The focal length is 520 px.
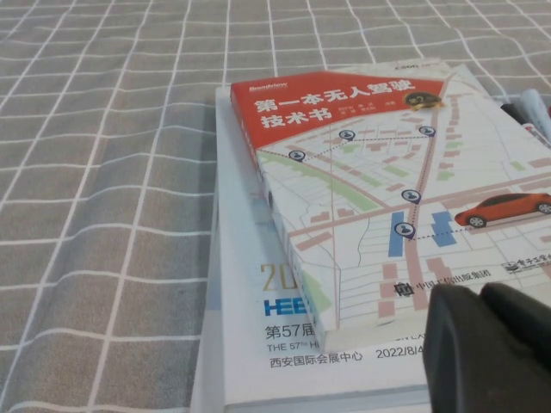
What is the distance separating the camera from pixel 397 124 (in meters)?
0.353

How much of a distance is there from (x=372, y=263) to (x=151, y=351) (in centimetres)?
11.8

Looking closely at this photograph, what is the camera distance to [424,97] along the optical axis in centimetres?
38.0

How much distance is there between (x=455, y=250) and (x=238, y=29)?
41.8 cm

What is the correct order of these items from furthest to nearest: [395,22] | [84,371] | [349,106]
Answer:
[395,22]
[349,106]
[84,371]

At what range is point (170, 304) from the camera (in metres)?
0.284

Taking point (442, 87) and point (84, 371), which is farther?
point (442, 87)

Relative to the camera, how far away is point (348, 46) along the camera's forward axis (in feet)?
1.795

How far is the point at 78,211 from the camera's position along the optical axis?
35.0cm

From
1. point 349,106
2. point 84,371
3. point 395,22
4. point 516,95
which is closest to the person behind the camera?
point 84,371

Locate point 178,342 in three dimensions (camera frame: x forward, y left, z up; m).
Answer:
(0.265, 0.046, -0.065)

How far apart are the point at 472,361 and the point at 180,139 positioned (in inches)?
14.08

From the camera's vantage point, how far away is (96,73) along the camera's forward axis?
0.511 m

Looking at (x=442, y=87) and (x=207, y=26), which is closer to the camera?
(x=442, y=87)

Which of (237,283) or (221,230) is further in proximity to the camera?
(221,230)

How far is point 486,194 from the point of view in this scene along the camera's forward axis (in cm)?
29.3

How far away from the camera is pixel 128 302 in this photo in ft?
0.930

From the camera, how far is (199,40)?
56.7 cm

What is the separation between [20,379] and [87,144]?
210mm

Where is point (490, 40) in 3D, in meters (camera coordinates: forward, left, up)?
(0.547, -0.228, 0.181)

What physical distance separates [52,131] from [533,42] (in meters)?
0.473

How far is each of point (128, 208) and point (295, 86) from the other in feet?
0.521

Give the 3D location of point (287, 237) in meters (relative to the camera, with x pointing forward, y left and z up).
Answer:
(0.277, -0.009, -0.013)
